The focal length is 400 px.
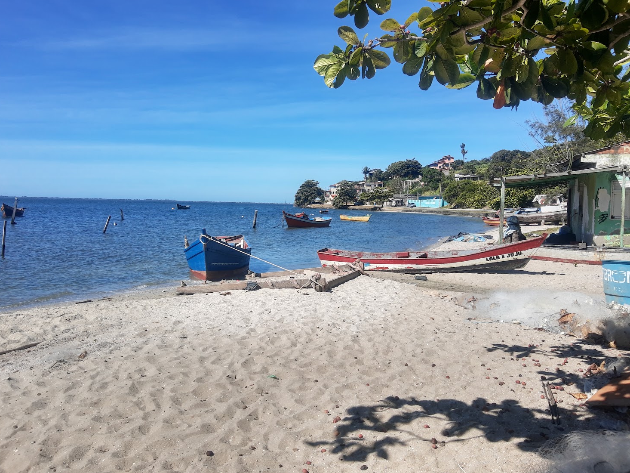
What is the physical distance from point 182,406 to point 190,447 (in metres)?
0.72

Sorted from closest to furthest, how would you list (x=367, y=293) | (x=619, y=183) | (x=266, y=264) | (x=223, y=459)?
(x=223, y=459) → (x=367, y=293) → (x=619, y=183) → (x=266, y=264)

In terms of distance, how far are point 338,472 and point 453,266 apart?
10.6 meters

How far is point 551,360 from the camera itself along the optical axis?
16.9ft

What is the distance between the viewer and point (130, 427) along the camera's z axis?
3615mm

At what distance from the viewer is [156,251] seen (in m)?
22.6

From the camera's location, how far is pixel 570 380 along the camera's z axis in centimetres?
453

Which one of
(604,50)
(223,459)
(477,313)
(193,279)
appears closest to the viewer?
(604,50)

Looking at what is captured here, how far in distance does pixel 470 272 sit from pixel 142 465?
1155 centimetres

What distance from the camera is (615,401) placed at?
3.50 metres

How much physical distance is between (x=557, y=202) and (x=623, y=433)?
40341mm

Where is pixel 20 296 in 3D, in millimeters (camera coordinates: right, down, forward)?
(-8905, 1810, 11937)

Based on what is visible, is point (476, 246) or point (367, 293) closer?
point (367, 293)

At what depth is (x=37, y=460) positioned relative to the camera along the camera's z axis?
314 centimetres

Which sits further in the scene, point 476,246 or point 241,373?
point 476,246

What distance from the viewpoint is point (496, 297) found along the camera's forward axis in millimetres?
8557

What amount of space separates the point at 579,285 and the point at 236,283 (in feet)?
28.6

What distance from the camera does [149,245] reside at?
25.6 meters

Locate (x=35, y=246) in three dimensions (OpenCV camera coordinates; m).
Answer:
(-16.98, 0.61, 24.01)

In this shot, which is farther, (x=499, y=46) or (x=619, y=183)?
(x=619, y=183)

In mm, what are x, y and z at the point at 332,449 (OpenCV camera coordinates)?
(141, 1781, 3388)

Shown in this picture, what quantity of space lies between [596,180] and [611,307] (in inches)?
365

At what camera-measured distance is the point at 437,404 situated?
411cm
